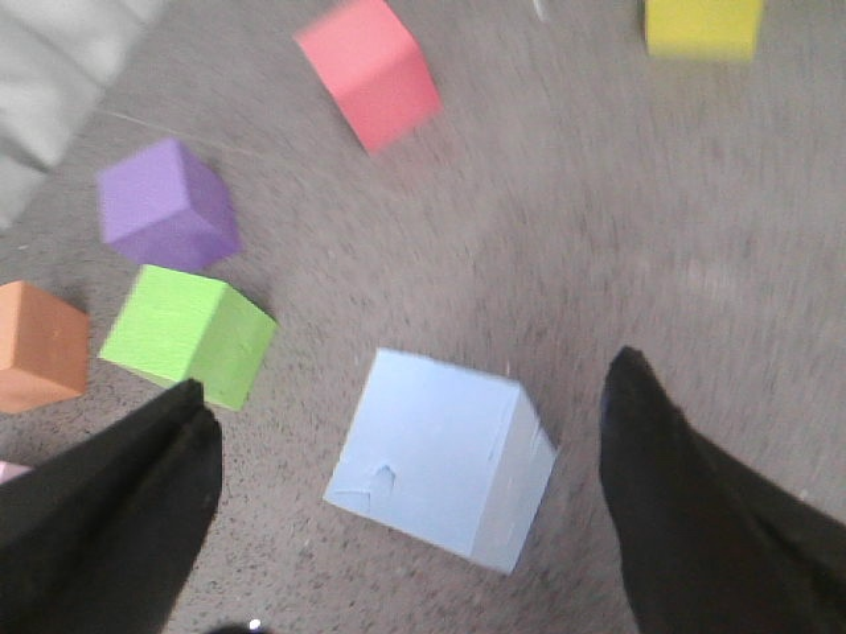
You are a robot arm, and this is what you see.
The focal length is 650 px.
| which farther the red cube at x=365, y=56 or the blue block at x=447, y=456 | red cube |
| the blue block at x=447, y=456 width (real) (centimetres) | 6 |
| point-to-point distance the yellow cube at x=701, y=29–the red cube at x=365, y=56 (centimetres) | 20 |
